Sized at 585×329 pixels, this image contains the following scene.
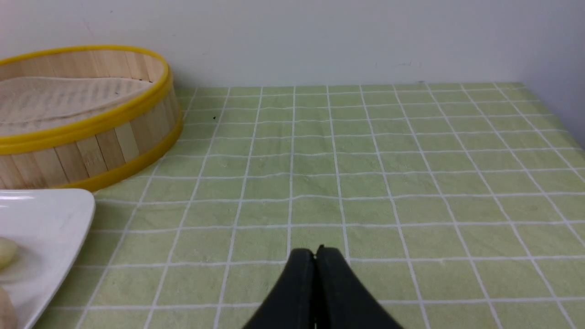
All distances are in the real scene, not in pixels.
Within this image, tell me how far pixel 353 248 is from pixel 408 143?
0.175 metres

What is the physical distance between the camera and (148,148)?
0.441 m

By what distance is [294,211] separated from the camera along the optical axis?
37.1 cm

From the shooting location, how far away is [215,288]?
306 millimetres

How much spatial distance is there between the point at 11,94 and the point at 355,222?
1.541 feet

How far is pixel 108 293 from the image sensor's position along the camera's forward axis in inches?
12.07

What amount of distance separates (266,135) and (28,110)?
0.955ft

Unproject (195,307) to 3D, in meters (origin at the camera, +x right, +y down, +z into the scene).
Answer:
(-0.075, 0.095, 0.293)

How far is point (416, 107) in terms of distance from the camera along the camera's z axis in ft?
1.734

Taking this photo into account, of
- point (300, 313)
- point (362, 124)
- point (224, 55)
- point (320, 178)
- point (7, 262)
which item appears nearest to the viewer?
point (300, 313)

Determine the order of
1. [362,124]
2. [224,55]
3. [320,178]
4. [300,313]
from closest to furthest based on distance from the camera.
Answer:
[300,313] < [320,178] < [362,124] < [224,55]

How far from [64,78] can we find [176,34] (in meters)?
0.162

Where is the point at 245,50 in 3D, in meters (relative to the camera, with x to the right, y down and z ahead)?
(-0.077, -0.170, 0.579)

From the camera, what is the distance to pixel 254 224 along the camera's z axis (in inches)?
14.19

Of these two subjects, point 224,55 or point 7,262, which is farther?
point 224,55

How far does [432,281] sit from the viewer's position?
0.990ft

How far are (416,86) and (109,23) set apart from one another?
42.8 centimetres

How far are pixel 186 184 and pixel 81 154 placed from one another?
0.321ft

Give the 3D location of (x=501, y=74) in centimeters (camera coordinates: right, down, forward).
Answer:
(28.2, -13.8, 58.7)

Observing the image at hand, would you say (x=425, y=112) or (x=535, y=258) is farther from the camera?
(x=425, y=112)

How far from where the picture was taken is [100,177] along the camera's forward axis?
406mm

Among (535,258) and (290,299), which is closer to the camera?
(290,299)

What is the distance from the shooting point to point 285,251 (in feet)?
1.092
